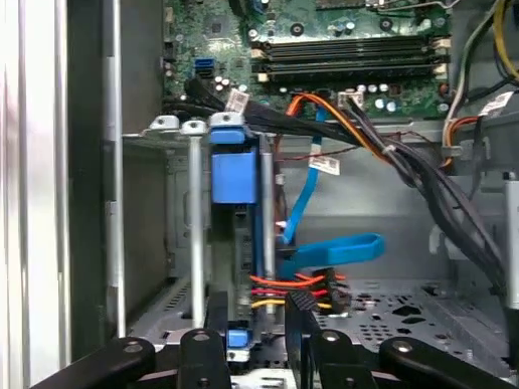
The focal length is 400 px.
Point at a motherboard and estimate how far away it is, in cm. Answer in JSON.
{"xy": [323, 3], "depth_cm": 34.7}
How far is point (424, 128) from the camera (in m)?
0.34
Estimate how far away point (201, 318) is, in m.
0.21
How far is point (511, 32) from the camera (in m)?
0.34
